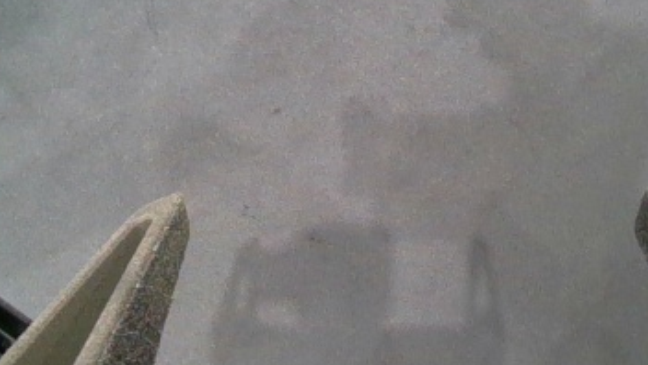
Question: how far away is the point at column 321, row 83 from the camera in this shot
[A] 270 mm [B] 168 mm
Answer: [A]

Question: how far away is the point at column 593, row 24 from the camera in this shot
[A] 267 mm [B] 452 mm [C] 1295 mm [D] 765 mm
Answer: [A]

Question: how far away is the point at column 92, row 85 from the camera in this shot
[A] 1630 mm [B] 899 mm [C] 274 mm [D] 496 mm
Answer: [C]

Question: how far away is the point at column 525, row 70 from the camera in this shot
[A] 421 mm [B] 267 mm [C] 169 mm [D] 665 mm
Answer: [B]

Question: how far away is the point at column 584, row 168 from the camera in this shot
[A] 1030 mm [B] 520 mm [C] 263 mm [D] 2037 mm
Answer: [C]

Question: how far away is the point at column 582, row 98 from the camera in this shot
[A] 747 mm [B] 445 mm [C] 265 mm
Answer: [C]

